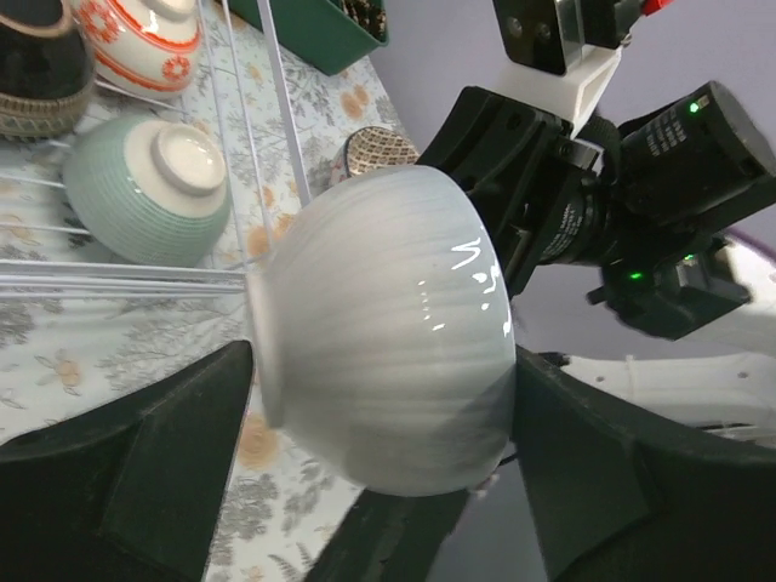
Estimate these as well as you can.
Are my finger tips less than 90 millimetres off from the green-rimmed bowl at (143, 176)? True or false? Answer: False.
